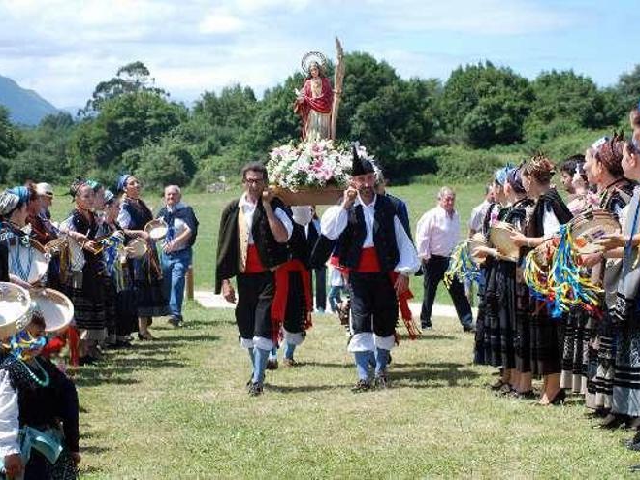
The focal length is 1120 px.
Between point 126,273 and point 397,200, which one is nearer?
point 397,200

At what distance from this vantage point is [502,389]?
10.1 metres

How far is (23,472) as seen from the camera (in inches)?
209

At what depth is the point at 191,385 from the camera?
11.0 metres

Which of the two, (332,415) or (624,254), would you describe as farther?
(332,415)

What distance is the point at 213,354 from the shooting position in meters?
13.2

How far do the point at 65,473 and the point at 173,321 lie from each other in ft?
35.0

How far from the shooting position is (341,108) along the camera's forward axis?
63969 mm

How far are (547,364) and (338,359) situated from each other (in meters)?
3.67

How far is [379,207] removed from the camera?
10.6 metres

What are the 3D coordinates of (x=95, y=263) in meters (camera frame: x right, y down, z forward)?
(-2.51, 0.26, 12.44)

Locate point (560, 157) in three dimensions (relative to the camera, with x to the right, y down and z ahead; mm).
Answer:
(10914, -3734, 50822)

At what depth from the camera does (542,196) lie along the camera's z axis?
9.13m

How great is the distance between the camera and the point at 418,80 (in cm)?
7694

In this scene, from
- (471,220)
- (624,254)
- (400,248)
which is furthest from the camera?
(471,220)

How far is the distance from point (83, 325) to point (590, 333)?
234 inches

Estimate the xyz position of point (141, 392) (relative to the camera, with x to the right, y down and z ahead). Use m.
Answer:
(-1.71, 1.46, 10.68)

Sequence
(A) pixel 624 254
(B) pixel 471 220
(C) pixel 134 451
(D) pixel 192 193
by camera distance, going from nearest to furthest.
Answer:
1. (A) pixel 624 254
2. (C) pixel 134 451
3. (B) pixel 471 220
4. (D) pixel 192 193

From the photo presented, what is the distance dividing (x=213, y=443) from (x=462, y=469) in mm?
1981

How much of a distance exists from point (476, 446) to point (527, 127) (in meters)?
59.3

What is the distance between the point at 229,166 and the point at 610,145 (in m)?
61.0

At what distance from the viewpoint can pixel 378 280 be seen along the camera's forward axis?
34.6 feet

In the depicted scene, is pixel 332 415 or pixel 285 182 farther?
pixel 285 182
